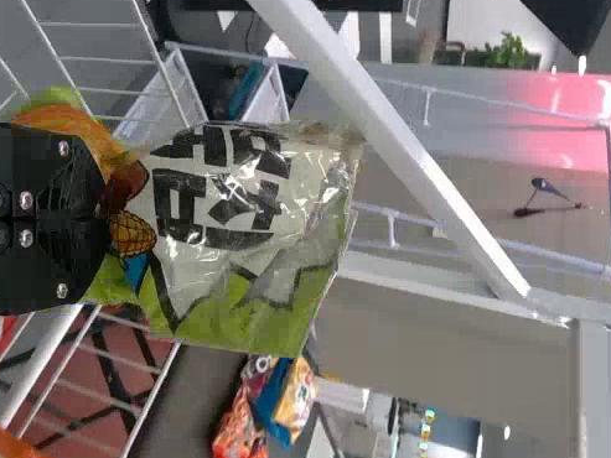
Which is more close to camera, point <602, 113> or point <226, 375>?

point <226, 375>

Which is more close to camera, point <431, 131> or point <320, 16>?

point <320, 16>

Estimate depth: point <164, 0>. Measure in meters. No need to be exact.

about 1.8 m

